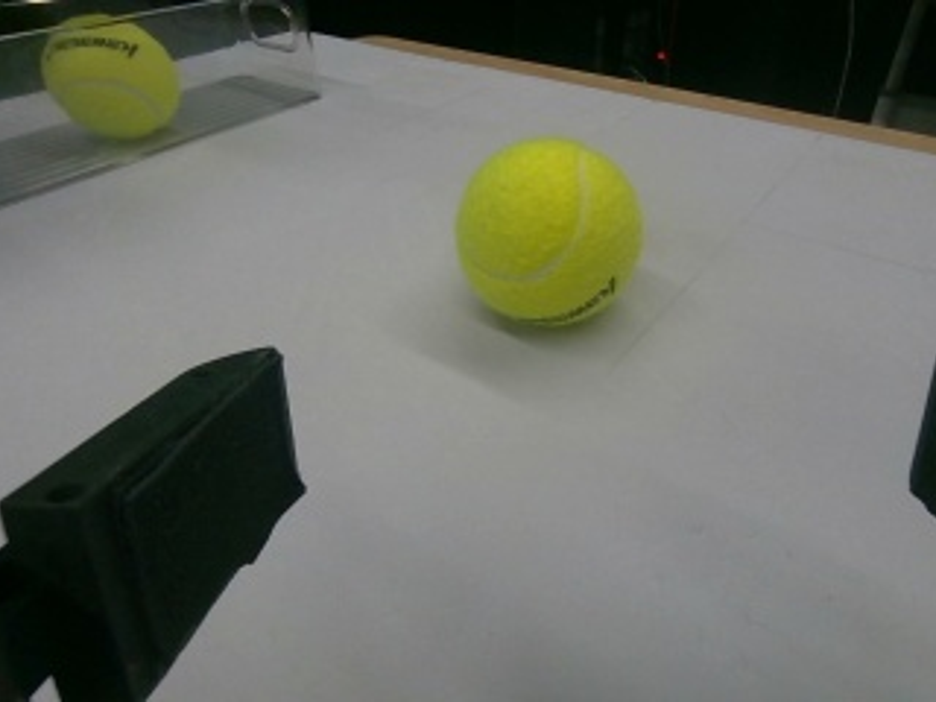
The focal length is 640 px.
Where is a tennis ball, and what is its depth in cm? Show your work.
Location: (548, 220)
Opposite edges: (549, 138), (549, 323)
Span in the image = 323 - 138 = 185 px
True span ≈ 6.1 cm
Distance from the camera = focal length * true span / span in the image = 640 * 6.1 / 185 = 21.1 cm
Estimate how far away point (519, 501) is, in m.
0.177
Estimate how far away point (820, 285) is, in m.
0.265
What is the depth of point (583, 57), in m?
1.387
